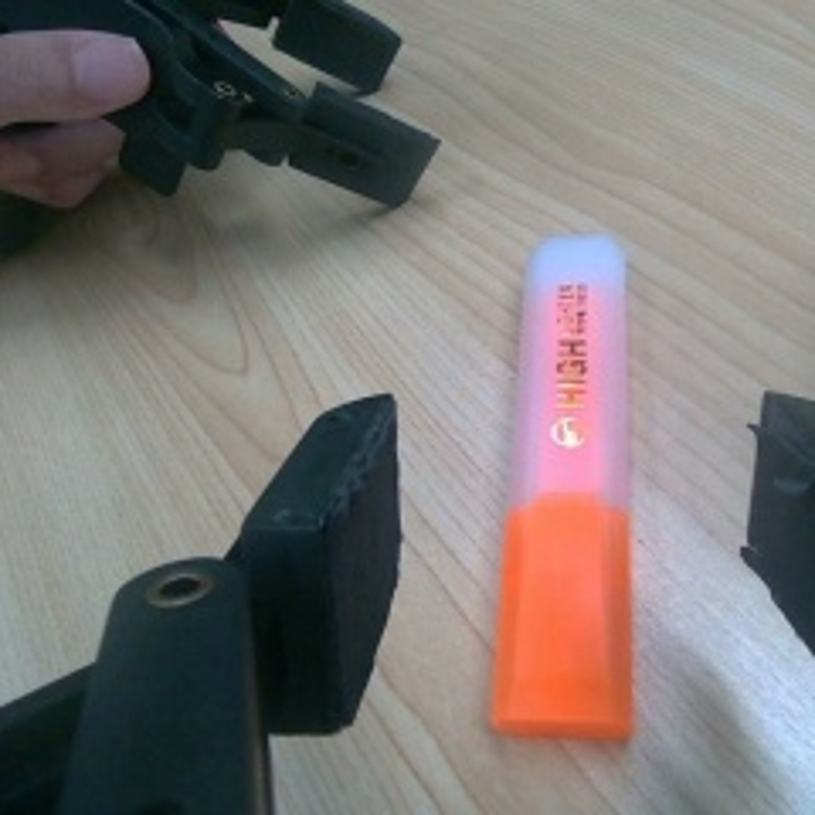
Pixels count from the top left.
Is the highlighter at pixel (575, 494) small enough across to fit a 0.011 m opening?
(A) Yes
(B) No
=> (B) No
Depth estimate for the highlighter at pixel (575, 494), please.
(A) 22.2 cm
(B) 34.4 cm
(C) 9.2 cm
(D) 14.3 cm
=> (D) 14.3 cm
